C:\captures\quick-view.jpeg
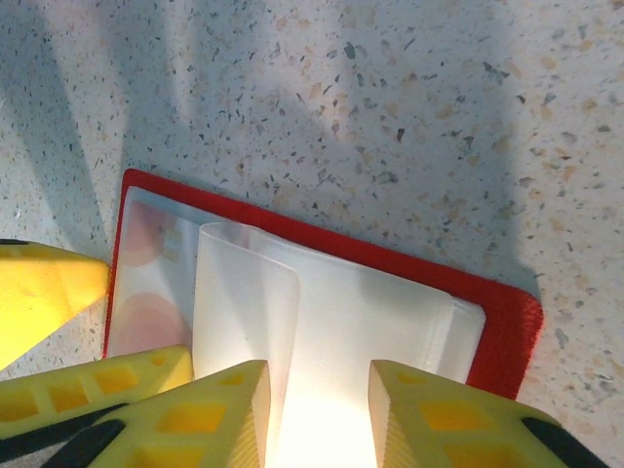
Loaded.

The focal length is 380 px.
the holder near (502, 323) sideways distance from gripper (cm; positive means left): -4.4
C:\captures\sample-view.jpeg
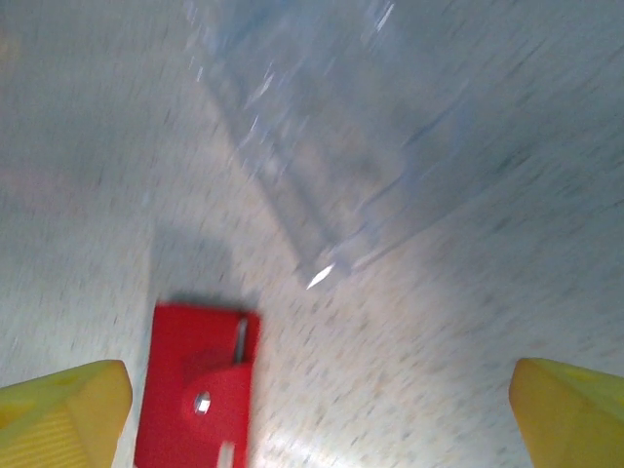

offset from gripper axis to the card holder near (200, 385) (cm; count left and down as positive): [6.9, 10.6]
